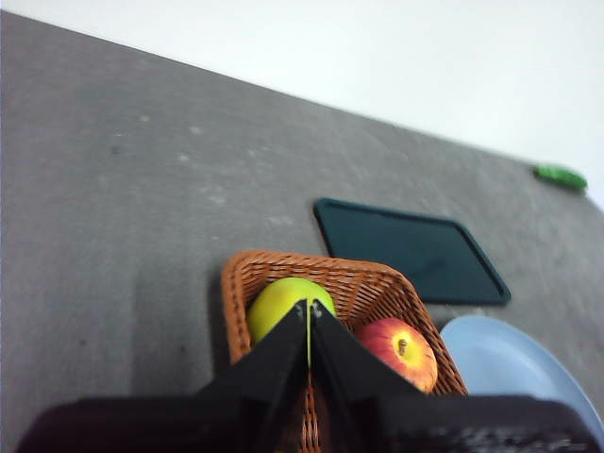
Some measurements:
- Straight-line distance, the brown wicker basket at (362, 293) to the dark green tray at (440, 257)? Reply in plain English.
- Roughly 21.2 centimetres.
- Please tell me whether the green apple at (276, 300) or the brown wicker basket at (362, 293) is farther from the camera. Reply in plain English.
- The brown wicker basket is further.
